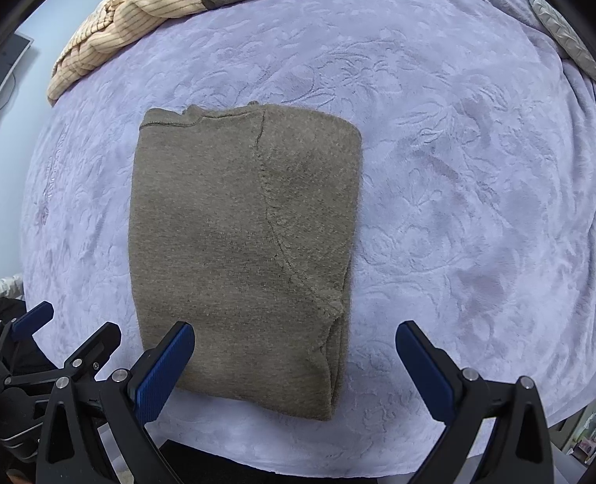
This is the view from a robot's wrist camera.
Now find how far the brown garment @ (242, 243) is from the spot at (192, 447). Use m. Digits only.
0.253
So how far is the spot at (269, 303) from the spot at (145, 90), in m? Digits only.
0.359
Depth to the spot at (149, 294), please. Use m. Digits only.
0.178
What is the depth value of the brown garment @ (242, 243), in m? Digits only.
0.169
What distance separates the spot at (327, 185) from the spot at (142, 281), in m? Digits only.
0.175
Depth comparison between the spot at (145, 90) and the spot at (142, 281): which is farther?
spot at (145, 90)
Say whether the spot at (192, 447) is located less than 0.08 m from the camera that shot this.
No
depth from camera for the spot at (227, 218)
Use m. Digits only.
0.175
